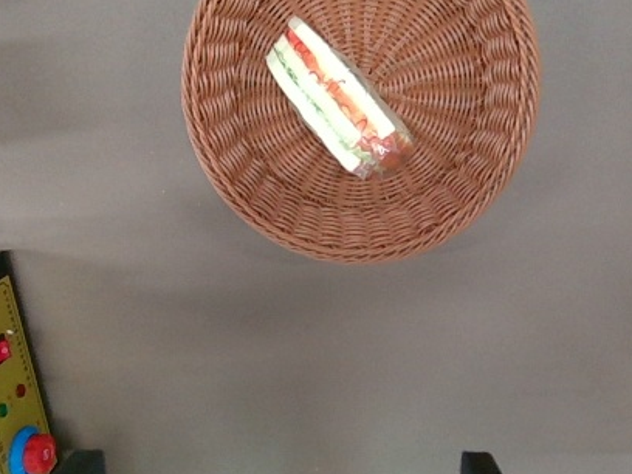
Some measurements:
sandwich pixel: (338, 98)
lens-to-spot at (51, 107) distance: 23 inches
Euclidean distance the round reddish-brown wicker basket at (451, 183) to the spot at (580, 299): 8 inches
